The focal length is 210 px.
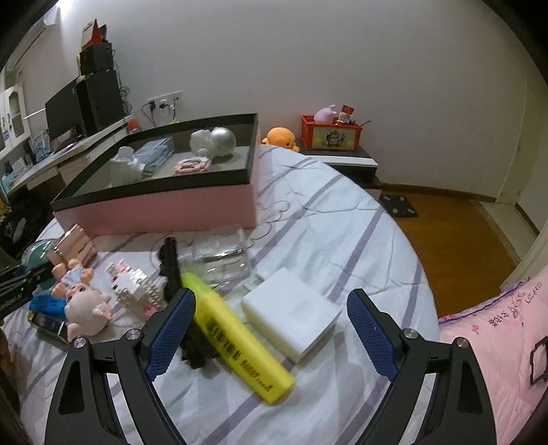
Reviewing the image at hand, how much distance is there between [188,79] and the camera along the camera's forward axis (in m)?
0.934

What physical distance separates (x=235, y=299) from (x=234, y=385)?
0.060m

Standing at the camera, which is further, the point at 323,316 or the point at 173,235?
the point at 173,235

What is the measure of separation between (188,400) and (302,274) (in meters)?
0.118

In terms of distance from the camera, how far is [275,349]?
0.112m

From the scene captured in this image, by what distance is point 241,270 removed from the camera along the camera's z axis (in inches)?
6.03

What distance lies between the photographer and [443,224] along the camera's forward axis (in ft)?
4.045

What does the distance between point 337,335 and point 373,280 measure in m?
0.053

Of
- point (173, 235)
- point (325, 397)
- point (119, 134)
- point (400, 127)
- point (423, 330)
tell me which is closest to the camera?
point (325, 397)

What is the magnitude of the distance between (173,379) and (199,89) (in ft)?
4.445

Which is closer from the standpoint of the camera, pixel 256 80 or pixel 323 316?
pixel 323 316

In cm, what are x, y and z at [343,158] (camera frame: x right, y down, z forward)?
(38.6, -40.0, 101.5)

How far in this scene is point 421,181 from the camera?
4.757ft

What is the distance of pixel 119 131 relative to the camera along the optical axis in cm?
91.3

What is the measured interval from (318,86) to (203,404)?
54.50 inches

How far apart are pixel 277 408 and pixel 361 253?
0.132 metres

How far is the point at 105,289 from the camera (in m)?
0.143

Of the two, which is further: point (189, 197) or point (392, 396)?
point (189, 197)

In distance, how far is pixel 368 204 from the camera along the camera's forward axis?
0.706 feet

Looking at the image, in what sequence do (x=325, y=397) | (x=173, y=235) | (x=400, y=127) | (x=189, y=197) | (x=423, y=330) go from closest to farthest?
1. (x=325, y=397)
2. (x=423, y=330)
3. (x=189, y=197)
4. (x=173, y=235)
5. (x=400, y=127)

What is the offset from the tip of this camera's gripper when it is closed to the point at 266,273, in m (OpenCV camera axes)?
(-0.004, -0.008, 0.025)

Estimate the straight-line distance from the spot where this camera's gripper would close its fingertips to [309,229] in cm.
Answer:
7.9

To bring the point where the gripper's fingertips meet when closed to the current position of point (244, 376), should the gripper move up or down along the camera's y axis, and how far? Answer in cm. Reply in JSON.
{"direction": "down", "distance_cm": 4.1}

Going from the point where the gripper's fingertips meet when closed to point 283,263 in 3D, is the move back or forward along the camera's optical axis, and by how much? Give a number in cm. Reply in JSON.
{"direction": "forward", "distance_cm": 3.1}

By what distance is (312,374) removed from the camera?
0.328ft

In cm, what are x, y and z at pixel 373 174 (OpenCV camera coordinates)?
(57.2, -33.3, 102.8)

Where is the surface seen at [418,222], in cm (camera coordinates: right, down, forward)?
(106.5, -8.9, 124.1)
